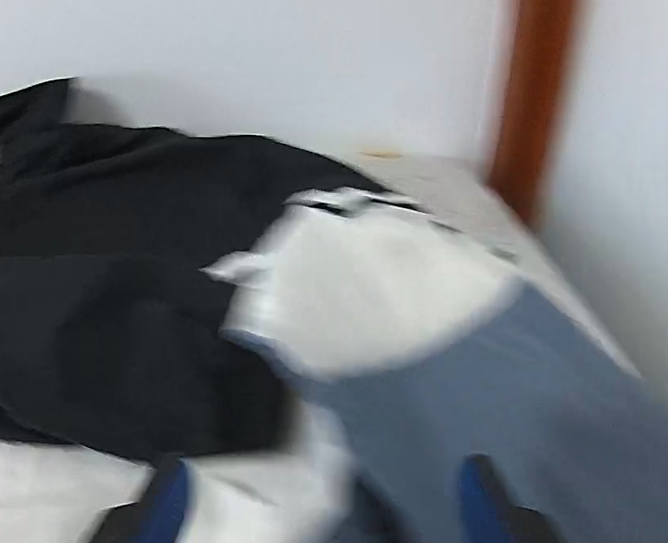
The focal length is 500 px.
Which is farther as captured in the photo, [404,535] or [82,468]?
[82,468]

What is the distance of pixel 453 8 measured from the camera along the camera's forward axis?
0.430 m

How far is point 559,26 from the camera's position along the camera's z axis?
1.312 feet

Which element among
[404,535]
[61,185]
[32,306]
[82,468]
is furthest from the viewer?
[61,185]

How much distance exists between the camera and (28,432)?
20.6cm

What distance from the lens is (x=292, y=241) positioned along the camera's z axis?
29.3 cm

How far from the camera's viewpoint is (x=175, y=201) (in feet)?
1.221

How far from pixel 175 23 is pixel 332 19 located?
0.460 ft

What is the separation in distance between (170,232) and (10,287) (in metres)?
0.125

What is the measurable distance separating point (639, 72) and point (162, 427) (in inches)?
16.78

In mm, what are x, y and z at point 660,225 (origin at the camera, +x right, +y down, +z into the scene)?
(264, -45, 345)

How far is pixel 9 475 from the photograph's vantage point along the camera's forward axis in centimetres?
19.7

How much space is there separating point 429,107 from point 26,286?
1.323ft

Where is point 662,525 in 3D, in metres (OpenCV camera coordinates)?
(0.167, 0.121, 0.187)

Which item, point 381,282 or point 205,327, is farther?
point 381,282

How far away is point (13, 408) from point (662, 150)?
0.468 m

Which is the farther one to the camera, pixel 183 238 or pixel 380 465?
pixel 183 238

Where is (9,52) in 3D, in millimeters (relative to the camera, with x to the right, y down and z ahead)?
(-294, -213, 361)

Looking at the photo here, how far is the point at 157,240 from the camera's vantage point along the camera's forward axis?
34.2cm

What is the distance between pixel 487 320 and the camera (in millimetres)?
296

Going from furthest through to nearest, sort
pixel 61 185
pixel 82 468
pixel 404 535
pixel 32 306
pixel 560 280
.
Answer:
pixel 61 185, pixel 560 280, pixel 32 306, pixel 82 468, pixel 404 535

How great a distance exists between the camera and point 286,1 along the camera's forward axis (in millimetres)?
403

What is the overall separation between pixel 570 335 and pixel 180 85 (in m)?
0.384
